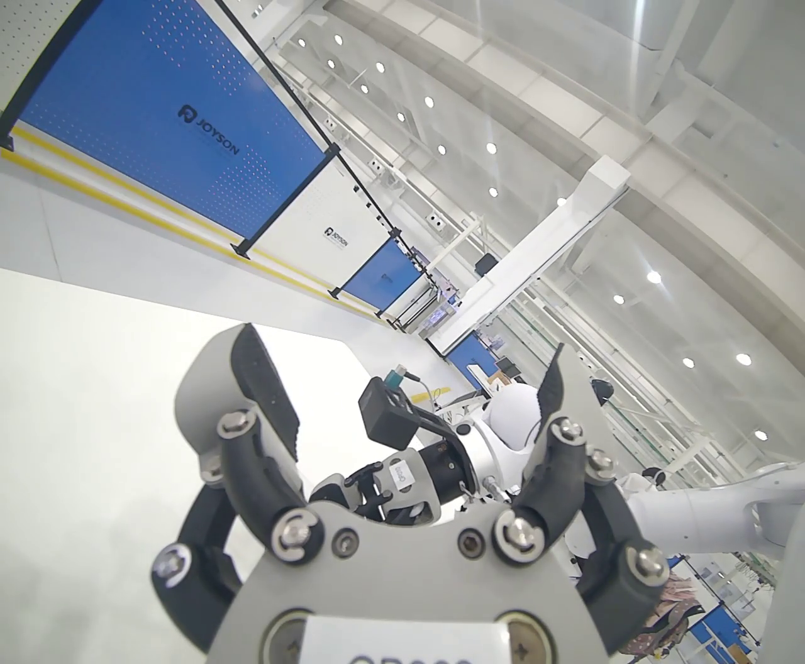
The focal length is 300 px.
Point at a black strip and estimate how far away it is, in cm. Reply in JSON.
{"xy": [334, 148], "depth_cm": 232.1}
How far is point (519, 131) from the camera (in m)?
4.77
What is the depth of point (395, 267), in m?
4.36
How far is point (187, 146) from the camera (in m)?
1.70
